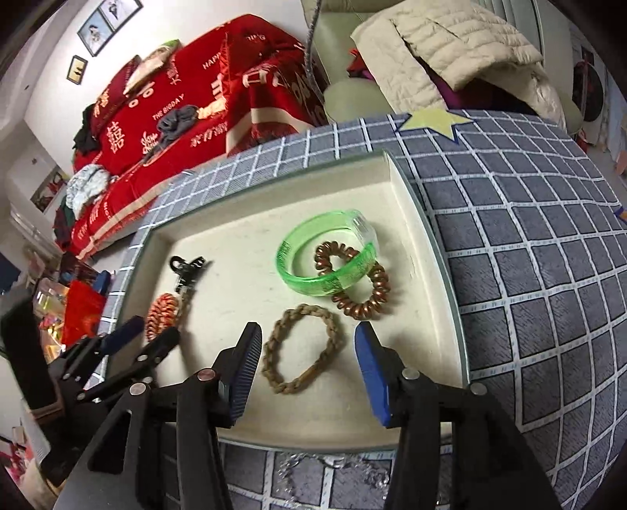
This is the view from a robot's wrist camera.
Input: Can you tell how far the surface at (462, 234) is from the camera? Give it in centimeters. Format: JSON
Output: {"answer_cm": 15.7}
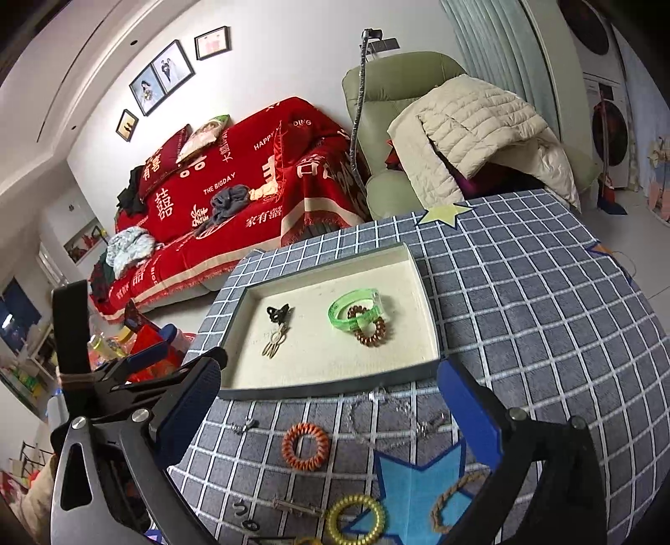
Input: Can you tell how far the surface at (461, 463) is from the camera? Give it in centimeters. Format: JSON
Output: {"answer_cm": 16.2}
